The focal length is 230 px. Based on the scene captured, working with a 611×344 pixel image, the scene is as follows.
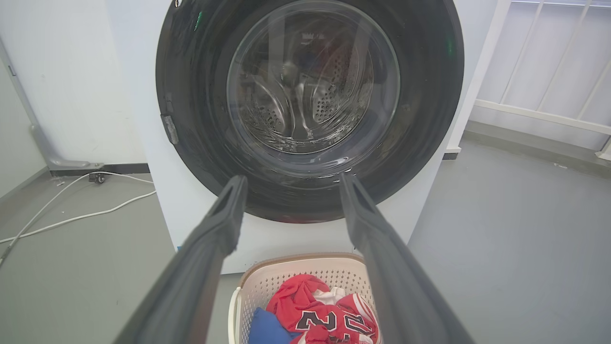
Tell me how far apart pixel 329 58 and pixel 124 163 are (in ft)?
3.503

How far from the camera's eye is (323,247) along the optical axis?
0.610 meters

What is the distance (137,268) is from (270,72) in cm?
65.9

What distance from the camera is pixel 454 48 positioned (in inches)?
13.89

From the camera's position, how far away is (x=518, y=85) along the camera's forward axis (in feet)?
4.779

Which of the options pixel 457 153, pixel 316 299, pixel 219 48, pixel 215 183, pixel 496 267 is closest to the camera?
pixel 219 48

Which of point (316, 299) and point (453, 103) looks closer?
point (453, 103)

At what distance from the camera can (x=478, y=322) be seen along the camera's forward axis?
1.815 ft

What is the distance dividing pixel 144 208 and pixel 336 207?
0.769m

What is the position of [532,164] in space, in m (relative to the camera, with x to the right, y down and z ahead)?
(1.296, -0.005, 1.265)

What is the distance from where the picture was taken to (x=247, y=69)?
15.60 inches

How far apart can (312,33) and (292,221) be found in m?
0.360

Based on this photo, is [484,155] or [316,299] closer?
[316,299]

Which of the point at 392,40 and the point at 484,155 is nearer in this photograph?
the point at 392,40

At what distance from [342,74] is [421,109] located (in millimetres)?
158

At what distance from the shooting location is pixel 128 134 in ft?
3.179

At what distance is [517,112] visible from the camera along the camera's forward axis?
4.957 ft

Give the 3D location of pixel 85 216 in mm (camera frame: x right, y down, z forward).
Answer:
(-782, 184, 815)

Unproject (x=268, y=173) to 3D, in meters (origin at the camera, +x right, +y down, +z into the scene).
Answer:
(-0.069, 0.016, 0.465)

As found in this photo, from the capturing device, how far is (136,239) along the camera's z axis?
740 mm

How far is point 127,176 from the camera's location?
3.425 feet

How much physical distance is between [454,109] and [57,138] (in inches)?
54.61

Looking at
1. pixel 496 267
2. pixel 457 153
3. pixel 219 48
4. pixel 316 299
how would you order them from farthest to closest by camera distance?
pixel 457 153, pixel 496 267, pixel 316 299, pixel 219 48
